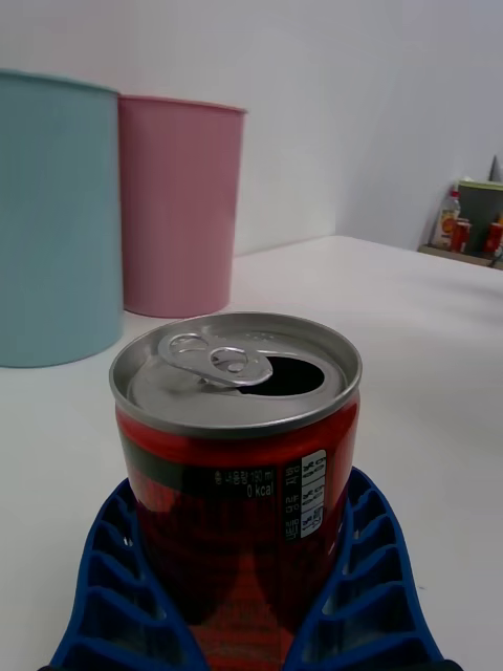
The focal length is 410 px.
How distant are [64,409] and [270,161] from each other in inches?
22.97

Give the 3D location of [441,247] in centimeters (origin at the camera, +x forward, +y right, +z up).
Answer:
(154.0, 72.0, 33.7)

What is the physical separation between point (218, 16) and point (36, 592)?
2.139 feet

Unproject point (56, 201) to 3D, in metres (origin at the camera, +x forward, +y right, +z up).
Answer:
(0.312, -0.148, 0.104)

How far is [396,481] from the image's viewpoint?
10.14 inches

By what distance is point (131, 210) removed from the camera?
1.388 ft

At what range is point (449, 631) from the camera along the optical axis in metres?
0.172

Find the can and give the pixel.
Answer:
[240,450]

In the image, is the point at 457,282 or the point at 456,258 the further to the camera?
the point at 456,258

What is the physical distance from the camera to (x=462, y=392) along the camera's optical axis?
1.207 feet

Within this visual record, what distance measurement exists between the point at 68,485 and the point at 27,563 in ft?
0.166

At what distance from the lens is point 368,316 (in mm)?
528

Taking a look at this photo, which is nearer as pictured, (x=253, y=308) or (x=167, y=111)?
(x=167, y=111)

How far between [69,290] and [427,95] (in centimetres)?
118.6

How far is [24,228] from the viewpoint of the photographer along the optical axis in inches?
12.18

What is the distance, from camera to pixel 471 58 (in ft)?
4.184

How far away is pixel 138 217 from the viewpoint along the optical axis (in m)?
0.426

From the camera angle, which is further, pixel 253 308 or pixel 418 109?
pixel 418 109

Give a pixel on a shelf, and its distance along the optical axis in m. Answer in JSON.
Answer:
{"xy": [478, 215], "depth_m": 1.543}
